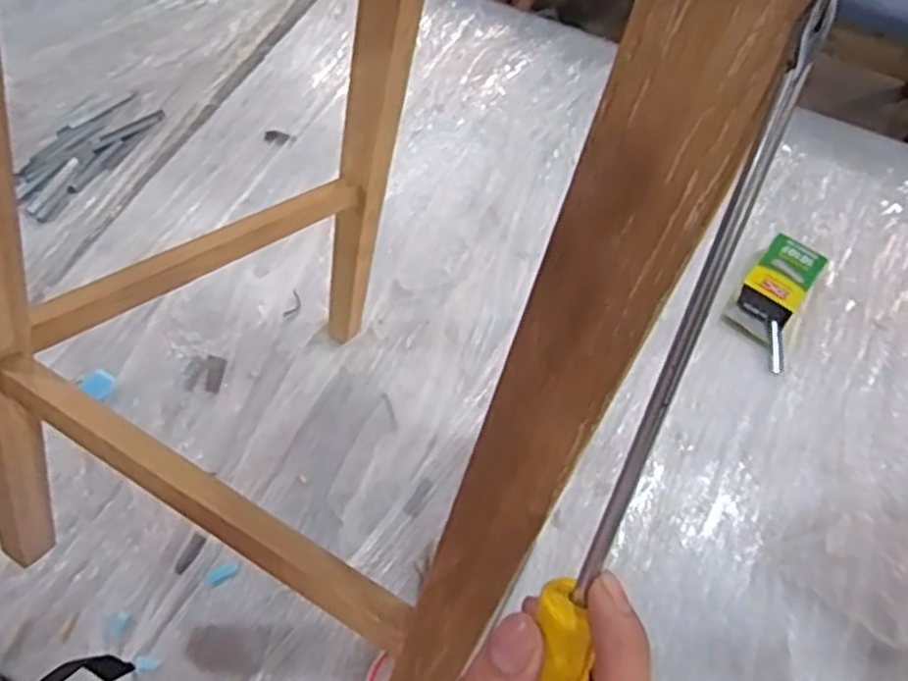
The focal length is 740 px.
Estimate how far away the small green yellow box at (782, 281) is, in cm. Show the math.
Edge pixels: (802, 243), (748, 332)
True size ≈ 13.8 cm
Size in the image = sqrt((802 - 748)^2 + (332 - 243)^2) = 104 px
Distance = focal length * true size / size in the image = 740 * 13.8 / 104 = 98.2 cm
